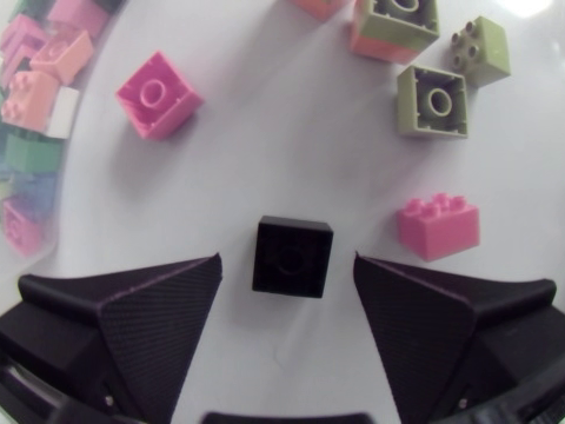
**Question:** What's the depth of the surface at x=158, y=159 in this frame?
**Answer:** Roughly 129 millimetres.

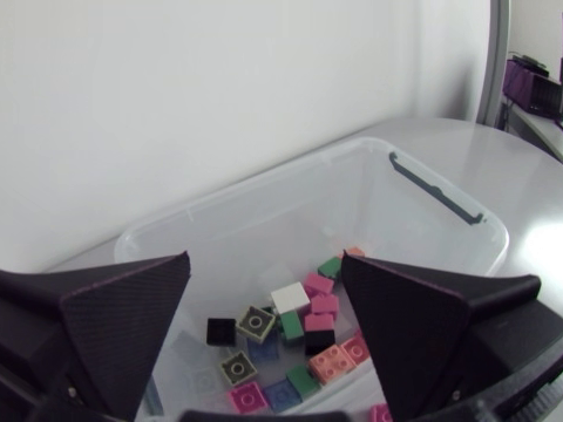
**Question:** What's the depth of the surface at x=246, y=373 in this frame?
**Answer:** Roughly 244 millimetres.

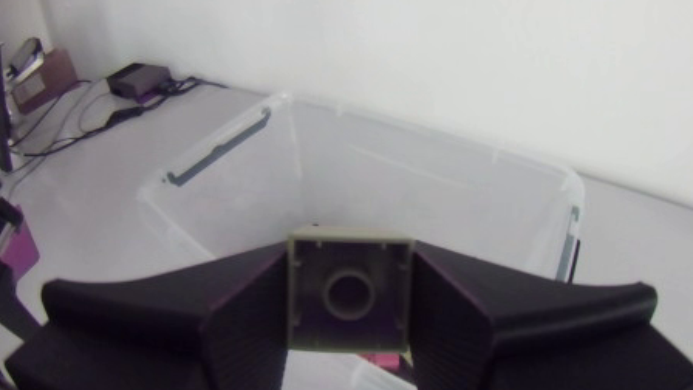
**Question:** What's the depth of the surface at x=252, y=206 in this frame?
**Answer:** Roughly 350 millimetres.

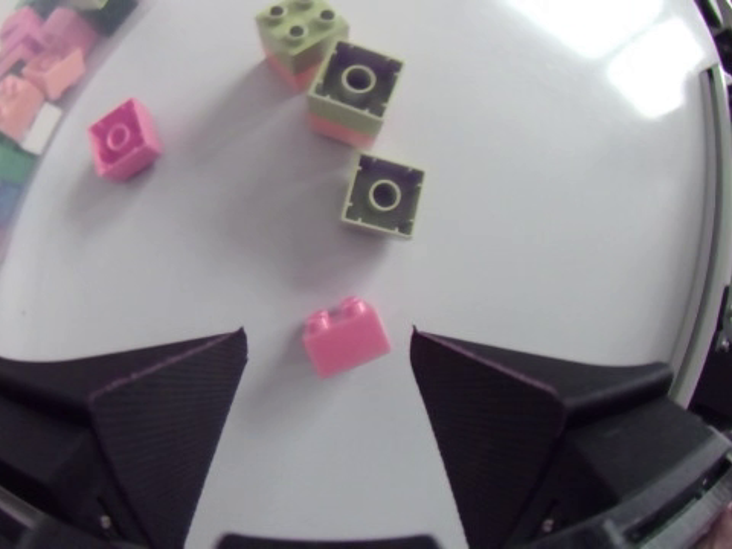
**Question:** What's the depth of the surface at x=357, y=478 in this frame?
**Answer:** Roughly 170 millimetres.

